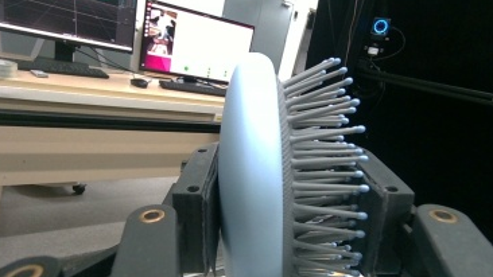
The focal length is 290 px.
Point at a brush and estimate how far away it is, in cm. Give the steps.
Position in the image: (290, 174)
Edges: (220, 182), (361, 182)
Span in the image = 361 - 220 = 141 px
True span ≈ 4.3 cm
Distance from the camera = focal length · true span / span in the image = 290 · 4.3 / 141 = 8.8 cm
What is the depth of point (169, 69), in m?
1.59
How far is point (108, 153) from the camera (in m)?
1.29
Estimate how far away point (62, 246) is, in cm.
131.8
